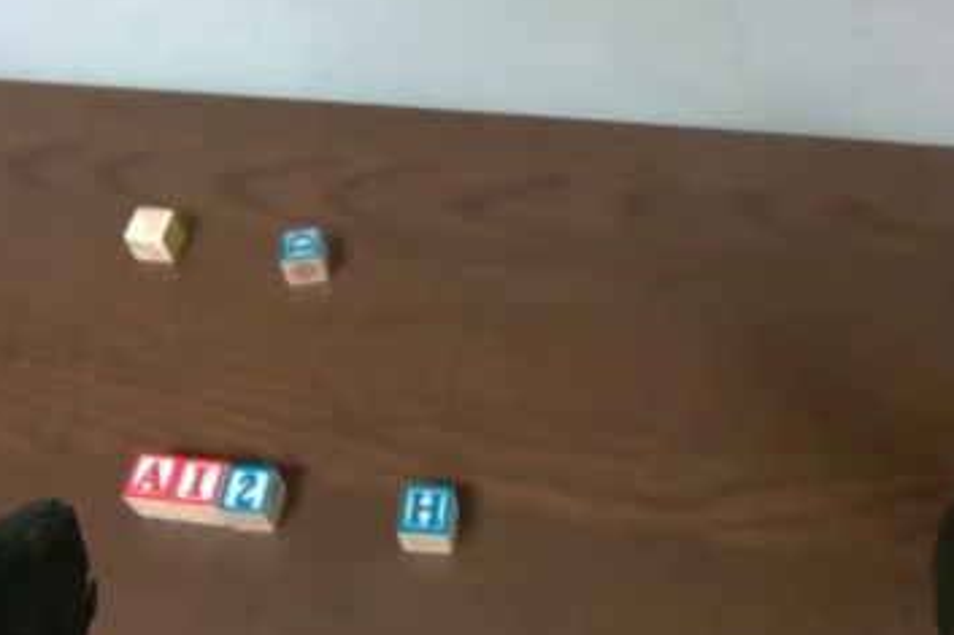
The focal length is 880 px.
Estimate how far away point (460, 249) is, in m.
0.669
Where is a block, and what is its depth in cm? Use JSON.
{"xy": [431, 495], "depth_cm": 51.7}
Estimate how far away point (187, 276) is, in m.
0.665
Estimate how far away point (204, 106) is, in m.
0.784
